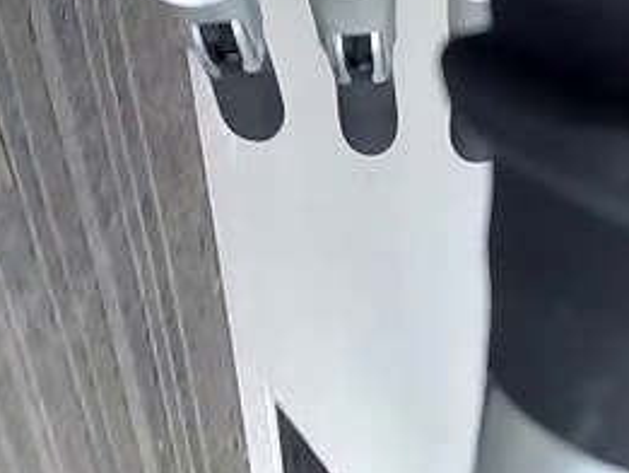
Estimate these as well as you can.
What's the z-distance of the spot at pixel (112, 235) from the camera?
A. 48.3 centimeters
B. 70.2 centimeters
B.
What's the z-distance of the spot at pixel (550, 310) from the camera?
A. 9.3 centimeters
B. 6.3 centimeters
B.
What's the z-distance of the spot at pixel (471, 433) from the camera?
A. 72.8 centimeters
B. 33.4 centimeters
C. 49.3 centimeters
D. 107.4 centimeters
B.
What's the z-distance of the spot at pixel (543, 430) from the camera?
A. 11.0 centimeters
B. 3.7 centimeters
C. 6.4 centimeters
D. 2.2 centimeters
C.
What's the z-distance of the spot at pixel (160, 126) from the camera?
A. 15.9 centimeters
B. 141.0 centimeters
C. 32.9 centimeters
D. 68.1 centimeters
D.
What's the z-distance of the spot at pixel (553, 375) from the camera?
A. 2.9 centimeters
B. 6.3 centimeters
B.
